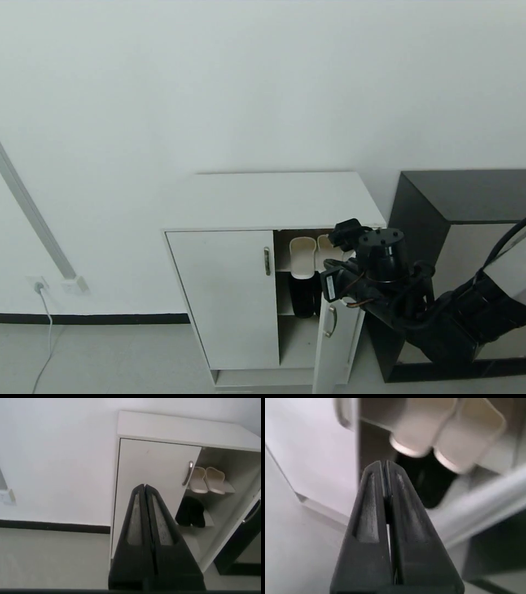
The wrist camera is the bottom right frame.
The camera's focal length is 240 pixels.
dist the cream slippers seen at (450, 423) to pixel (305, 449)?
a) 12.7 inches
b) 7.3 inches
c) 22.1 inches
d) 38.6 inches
a
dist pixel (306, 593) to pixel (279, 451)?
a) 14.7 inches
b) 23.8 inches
b
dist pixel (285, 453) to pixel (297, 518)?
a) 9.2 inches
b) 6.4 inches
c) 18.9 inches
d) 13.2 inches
c
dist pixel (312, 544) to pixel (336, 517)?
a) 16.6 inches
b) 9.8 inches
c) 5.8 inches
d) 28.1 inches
c
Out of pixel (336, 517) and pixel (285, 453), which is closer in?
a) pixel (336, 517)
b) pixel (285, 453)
b
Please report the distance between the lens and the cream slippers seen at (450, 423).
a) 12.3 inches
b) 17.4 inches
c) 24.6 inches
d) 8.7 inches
b
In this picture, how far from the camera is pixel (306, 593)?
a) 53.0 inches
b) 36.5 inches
b
